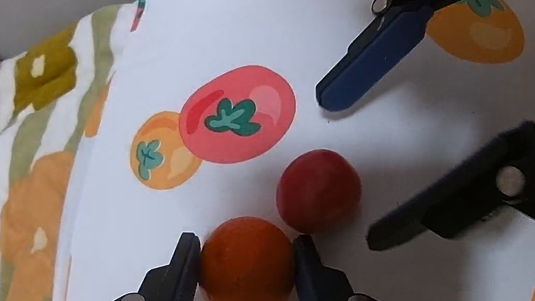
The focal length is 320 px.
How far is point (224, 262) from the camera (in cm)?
10.3
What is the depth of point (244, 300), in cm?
10.0
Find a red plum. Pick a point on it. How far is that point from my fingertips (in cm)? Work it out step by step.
Where the fingertips would meet: pixel (246, 244), depth ~ 13.1 cm
Red plum: pixel (320, 190), depth ~ 11.1 cm
Forward = object depth - fingertip depth = 11.1 - 13.1 = -2.0 cm
Right of the fingertips ~ 2.6 cm
Down from the fingertips ~ -2.4 cm
Distance = sqrt(forward**2 + right**2 + down**2) = sqrt((-2.0)**2 + 2.6**2 + (-2.4)**2) = 4.1 cm
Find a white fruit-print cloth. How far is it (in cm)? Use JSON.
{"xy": [472, 284], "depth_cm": 9.9}
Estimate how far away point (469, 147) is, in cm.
12.1
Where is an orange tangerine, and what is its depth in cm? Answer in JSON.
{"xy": [247, 276], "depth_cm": 10.0}
